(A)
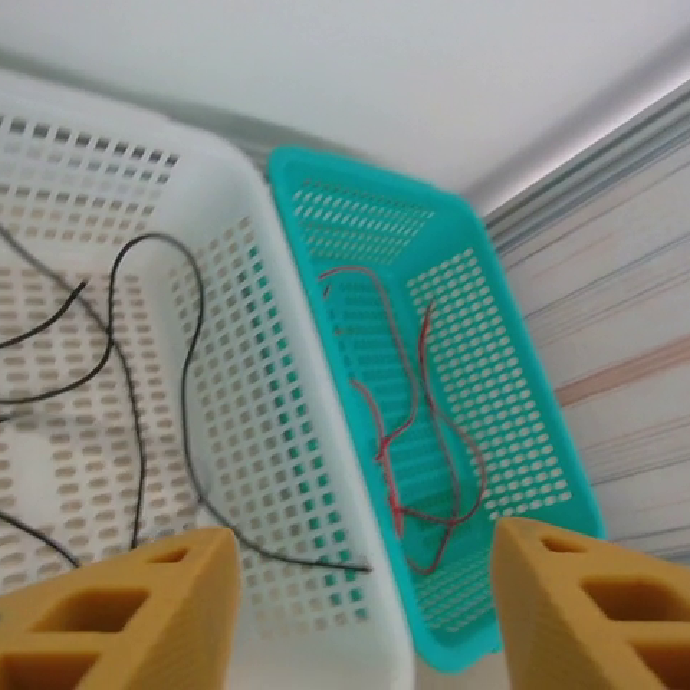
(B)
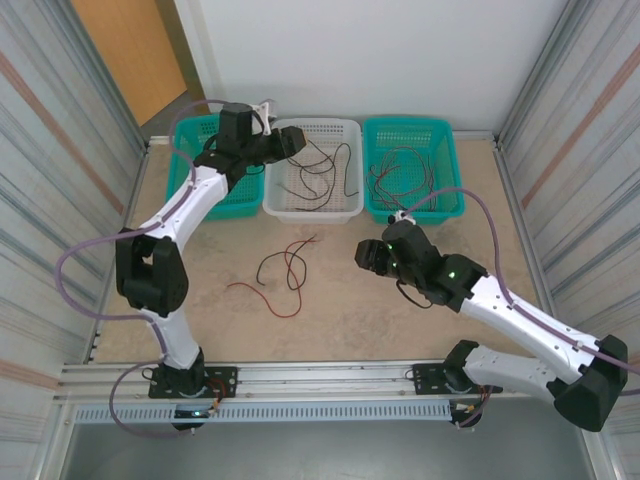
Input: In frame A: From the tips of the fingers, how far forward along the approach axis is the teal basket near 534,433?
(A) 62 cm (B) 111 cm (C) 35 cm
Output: C
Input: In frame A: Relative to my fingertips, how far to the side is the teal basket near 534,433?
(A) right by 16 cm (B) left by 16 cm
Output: A
